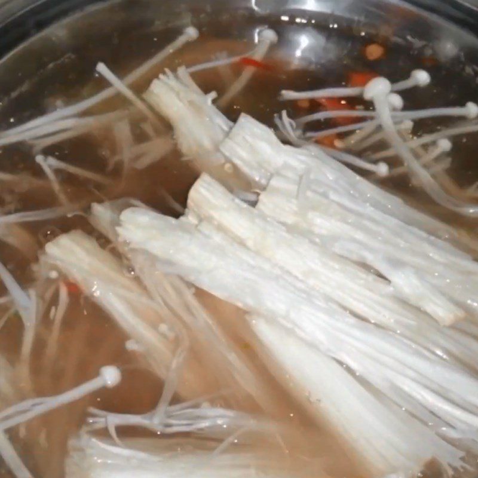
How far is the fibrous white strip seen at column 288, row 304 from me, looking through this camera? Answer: roughly 28.1 centimeters
